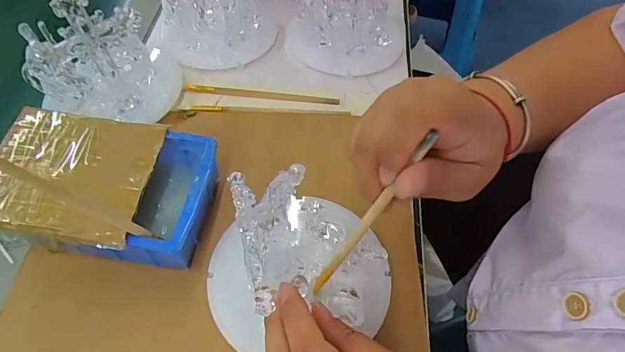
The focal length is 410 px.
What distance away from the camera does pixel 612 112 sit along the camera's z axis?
234 millimetres

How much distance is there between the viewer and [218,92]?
42.0 centimetres

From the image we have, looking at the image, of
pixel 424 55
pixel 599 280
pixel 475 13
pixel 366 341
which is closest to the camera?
pixel 599 280

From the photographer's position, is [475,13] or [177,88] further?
[475,13]

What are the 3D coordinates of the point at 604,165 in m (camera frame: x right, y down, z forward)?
(0.153, -0.006, 0.216)

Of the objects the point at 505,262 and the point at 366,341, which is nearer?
the point at 366,341

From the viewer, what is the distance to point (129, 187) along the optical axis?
285 mm

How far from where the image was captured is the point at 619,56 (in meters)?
0.294

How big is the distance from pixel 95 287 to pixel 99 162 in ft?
0.298

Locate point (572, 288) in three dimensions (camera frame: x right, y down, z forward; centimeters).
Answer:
(13.2, 5.7, 20.9)

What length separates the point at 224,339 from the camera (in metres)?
0.278

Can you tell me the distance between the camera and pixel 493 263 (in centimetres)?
29.7

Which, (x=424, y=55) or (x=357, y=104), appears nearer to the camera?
(x=357, y=104)

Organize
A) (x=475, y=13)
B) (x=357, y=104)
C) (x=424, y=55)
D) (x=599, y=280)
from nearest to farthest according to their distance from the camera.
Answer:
(x=599, y=280), (x=357, y=104), (x=424, y=55), (x=475, y=13)

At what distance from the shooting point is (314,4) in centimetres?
42.1

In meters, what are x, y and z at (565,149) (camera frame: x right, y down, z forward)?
(0.156, -0.017, 0.254)

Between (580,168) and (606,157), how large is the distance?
0.014 metres

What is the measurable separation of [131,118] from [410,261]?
0.287m

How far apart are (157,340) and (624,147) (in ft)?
0.991

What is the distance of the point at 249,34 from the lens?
46.1 cm

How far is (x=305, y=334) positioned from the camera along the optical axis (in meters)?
0.207

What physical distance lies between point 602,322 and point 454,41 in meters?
1.333

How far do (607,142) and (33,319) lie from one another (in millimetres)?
380
